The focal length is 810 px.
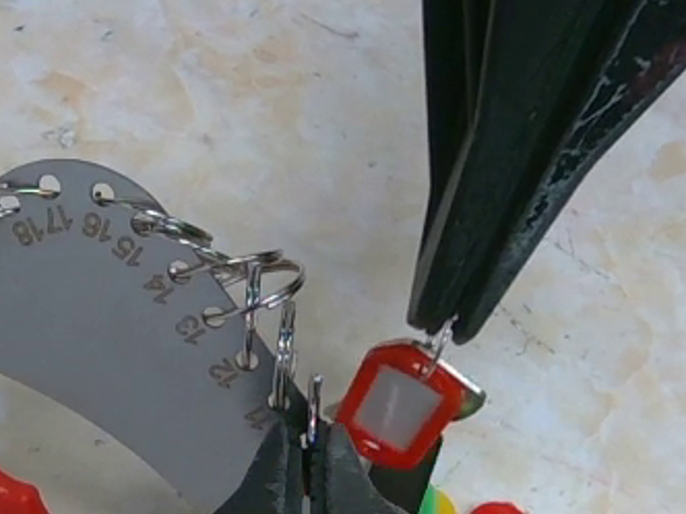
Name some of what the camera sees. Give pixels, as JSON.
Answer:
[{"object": "keyring plate", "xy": [100, 351]}]

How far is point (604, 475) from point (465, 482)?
0.142ft

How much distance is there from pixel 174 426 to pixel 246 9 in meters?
0.240

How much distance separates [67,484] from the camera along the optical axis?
0.213 m

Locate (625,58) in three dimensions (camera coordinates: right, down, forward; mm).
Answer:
(41, -29, 124)

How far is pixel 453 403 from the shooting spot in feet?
0.515

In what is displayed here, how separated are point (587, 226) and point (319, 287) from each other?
10.5cm

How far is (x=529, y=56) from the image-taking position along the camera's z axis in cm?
12.5

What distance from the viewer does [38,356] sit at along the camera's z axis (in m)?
0.146

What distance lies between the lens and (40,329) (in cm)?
14.5

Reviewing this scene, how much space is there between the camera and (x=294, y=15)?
1.146 ft

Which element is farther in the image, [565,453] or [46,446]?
[565,453]

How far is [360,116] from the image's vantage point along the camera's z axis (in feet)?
1.043

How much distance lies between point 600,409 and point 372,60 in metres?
0.168

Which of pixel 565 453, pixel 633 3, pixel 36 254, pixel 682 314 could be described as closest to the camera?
pixel 633 3

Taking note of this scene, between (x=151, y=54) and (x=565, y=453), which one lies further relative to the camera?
(x=151, y=54)

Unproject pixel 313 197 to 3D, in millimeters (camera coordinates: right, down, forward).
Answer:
(-11, -21, 289)

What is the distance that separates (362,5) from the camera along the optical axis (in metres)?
0.360
